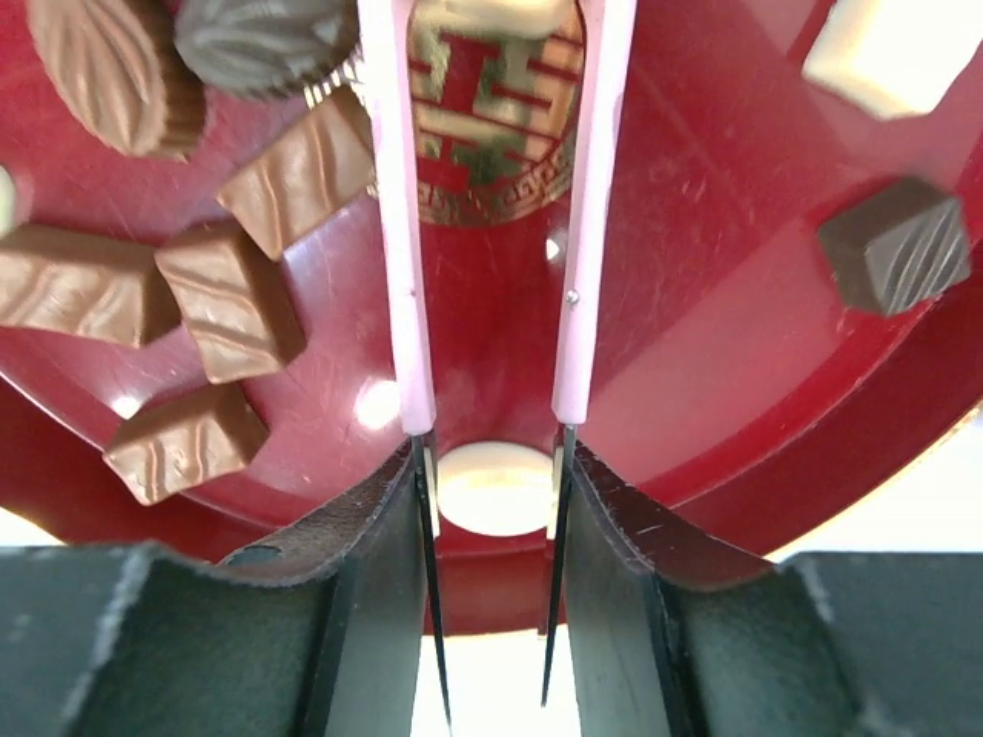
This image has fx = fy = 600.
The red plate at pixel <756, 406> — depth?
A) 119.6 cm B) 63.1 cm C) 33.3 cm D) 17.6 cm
D
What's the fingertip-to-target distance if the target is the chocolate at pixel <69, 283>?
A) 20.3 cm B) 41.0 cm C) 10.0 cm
C
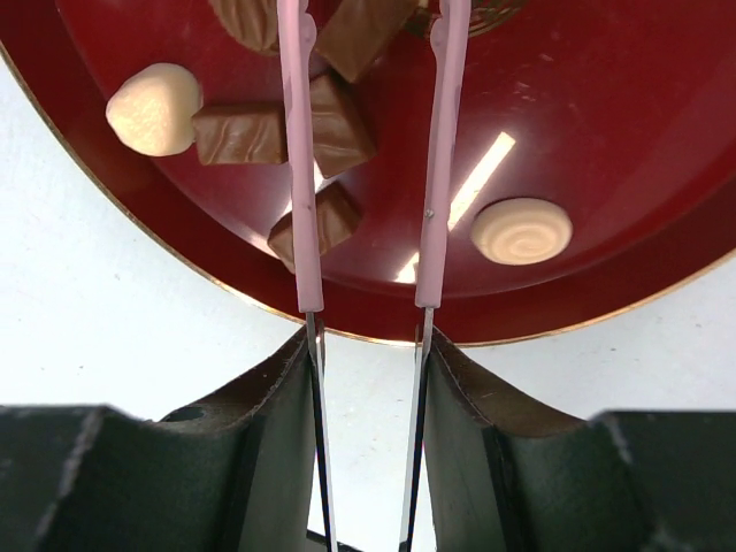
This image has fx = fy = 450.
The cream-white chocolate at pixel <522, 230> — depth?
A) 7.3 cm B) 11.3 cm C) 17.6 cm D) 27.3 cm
C
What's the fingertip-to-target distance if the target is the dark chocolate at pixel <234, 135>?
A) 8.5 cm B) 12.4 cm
A
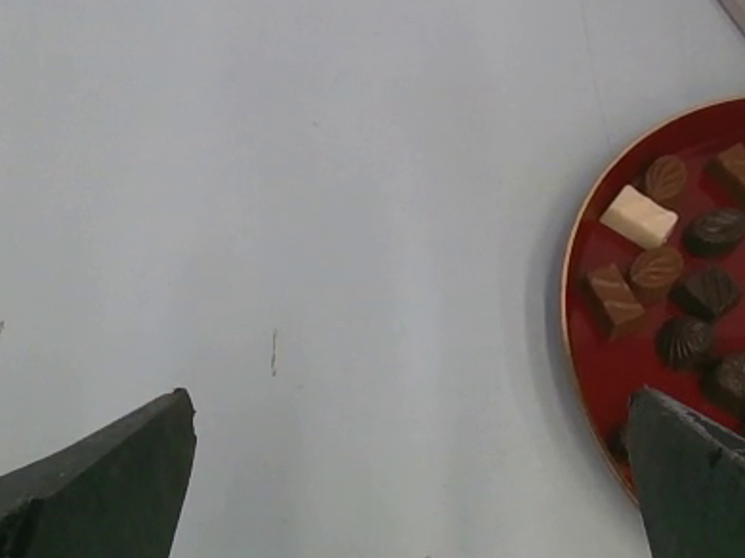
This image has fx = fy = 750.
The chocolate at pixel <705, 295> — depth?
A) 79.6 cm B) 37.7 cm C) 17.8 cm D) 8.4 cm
B
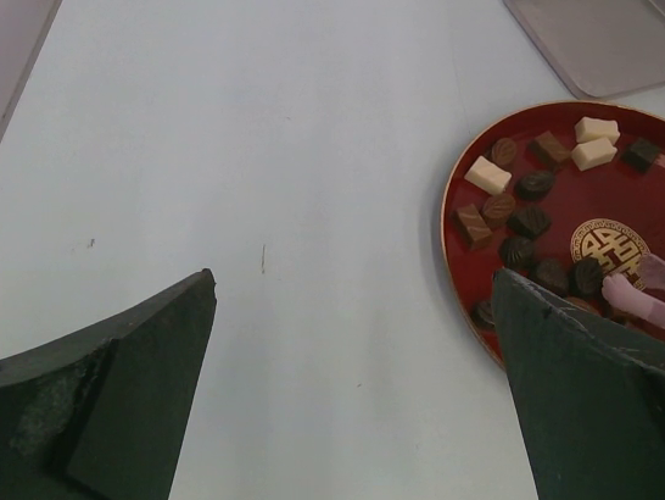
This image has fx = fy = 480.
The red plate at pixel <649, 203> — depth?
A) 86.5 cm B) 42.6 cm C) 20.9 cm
B
